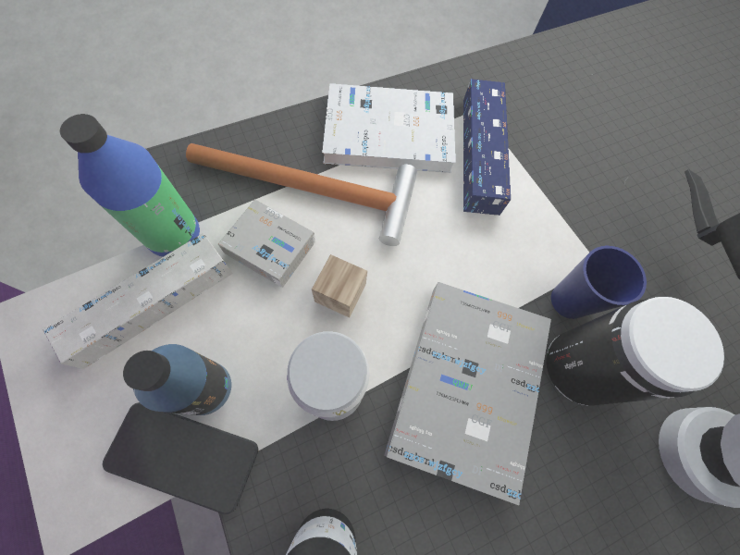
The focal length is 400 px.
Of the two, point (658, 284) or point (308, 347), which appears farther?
point (658, 284)

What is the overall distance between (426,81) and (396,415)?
495 mm

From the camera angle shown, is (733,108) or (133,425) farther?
(733,108)

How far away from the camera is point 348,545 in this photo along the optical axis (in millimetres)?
309

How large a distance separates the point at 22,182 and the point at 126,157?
4.094ft

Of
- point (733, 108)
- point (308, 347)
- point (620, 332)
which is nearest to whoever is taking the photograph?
point (308, 347)

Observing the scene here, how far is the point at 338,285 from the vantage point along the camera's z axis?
440mm

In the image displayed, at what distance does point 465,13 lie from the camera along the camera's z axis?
1.63 metres

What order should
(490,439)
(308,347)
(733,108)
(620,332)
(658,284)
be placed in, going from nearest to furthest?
(308,347)
(620,332)
(490,439)
(658,284)
(733,108)

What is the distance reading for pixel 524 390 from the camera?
0.43 metres

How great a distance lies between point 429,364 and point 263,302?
0.685 ft

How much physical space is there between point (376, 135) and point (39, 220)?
47.27 inches

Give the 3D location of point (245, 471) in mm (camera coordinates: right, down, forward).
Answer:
(-126, 197, 404)

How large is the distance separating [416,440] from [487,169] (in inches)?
13.43

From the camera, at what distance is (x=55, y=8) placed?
1.51m

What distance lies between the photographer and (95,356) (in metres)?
0.43

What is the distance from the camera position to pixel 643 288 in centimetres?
41.0

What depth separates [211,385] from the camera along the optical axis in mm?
376

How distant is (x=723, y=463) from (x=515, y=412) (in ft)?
0.64

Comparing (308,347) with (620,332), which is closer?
(308,347)

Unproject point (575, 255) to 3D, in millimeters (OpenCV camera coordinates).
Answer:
(270, -29, 522)

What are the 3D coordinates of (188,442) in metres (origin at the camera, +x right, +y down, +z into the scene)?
(-0.188, 0.171, 0.411)

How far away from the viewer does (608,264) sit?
0.45m
